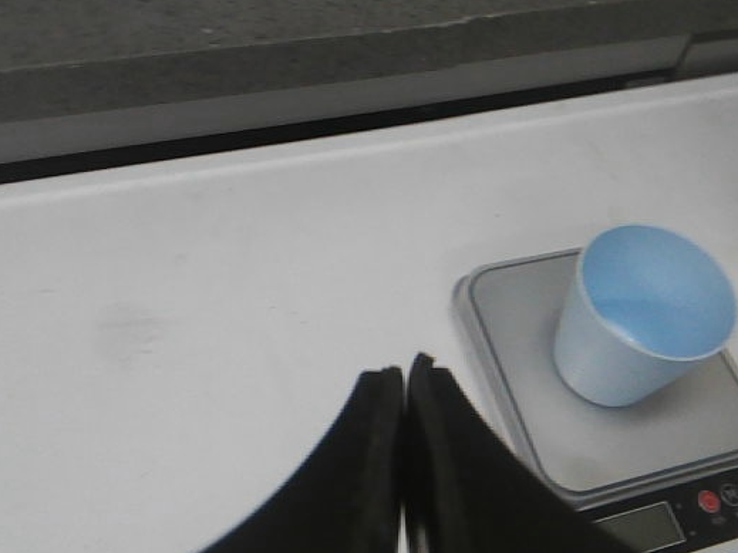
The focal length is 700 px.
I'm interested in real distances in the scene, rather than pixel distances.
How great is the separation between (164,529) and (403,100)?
0.335 metres

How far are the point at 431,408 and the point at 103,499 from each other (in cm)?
32.0

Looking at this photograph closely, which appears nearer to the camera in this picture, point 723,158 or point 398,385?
point 398,385

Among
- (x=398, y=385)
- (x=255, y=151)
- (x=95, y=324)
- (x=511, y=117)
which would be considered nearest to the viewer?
(x=398, y=385)

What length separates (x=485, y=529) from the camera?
0.230ft

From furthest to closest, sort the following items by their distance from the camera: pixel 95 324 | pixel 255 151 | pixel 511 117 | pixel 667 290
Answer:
1. pixel 511 117
2. pixel 255 151
3. pixel 95 324
4. pixel 667 290

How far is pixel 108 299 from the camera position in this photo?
437 mm

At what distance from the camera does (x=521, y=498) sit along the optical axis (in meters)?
0.077

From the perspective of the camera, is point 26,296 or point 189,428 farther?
point 26,296

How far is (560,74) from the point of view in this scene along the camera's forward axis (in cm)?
55.6

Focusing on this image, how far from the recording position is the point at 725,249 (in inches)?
19.25

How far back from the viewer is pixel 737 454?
371mm

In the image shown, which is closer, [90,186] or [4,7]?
[4,7]

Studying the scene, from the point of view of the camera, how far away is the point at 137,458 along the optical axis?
1.264 ft

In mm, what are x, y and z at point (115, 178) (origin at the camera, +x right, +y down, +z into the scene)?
(-173, -67, 487)

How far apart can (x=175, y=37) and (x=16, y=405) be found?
0.229 metres

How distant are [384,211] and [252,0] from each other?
162mm

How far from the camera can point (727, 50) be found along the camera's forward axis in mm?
588

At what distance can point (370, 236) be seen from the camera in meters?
0.476

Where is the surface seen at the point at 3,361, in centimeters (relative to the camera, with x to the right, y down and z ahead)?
(-20.6, 4.8, 41.0)

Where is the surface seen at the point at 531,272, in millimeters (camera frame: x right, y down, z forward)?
(99, -3, 423)

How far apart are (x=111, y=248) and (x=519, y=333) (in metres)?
0.262

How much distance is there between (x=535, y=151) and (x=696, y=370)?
21.1cm
